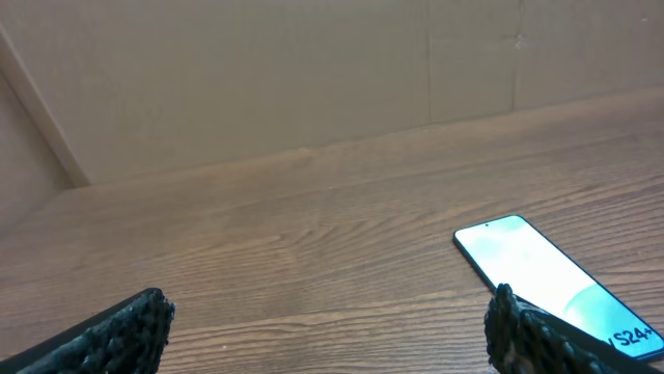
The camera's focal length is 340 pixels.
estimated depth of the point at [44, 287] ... 16.0 in
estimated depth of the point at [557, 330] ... 2.8 in
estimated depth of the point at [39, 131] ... 23.8 in
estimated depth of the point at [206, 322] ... 12.3 in
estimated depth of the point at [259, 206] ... 18.7 in
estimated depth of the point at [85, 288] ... 15.3 in
